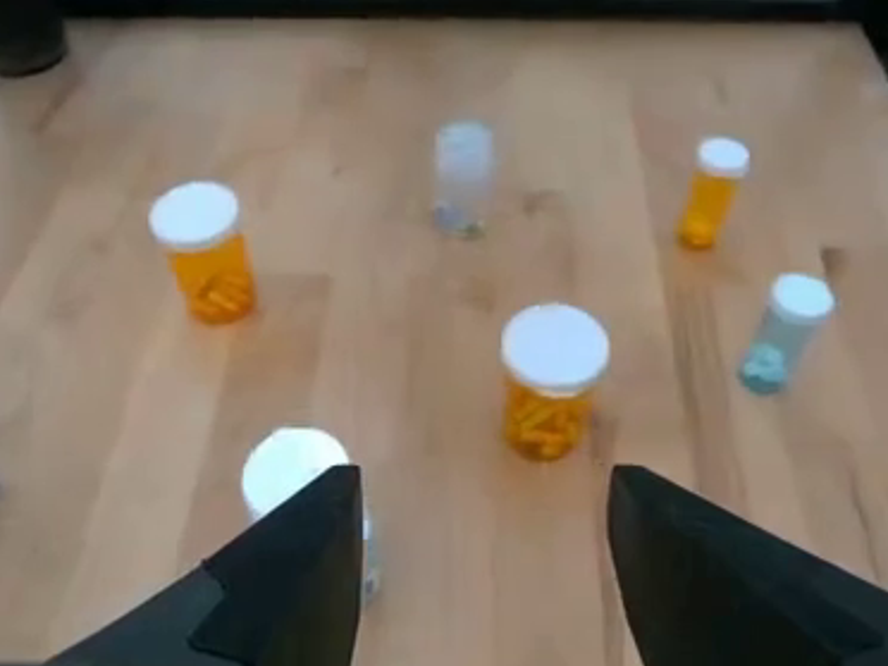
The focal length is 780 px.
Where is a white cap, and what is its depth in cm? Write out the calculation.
Location: (552, 335)
Edge pixels: (502, 349), (607, 349)
Apparent span = 607 - 502 = 105 px
Real span ~ 4.4 cm
Distance = focal length * real span / apparent span = 780 * 4.4 / 105 = 32.7 cm
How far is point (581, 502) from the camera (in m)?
0.358
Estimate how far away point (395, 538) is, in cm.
35.0
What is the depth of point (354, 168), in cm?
50.6
